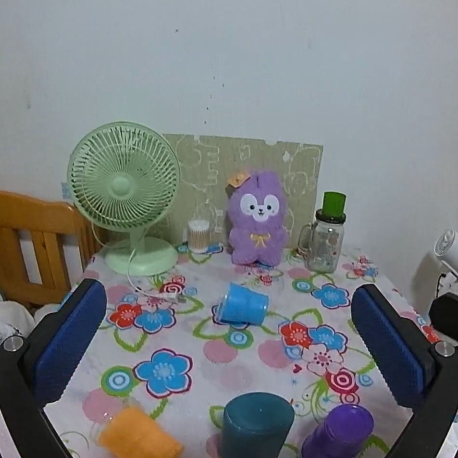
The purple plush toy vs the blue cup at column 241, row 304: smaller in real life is the blue cup.
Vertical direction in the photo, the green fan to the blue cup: down.
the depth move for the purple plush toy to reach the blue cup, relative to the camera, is closer
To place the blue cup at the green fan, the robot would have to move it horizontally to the left in the image.
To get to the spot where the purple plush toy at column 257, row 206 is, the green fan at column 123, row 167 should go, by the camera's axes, 25 cm to the right, 7 cm down and 18 cm forward.
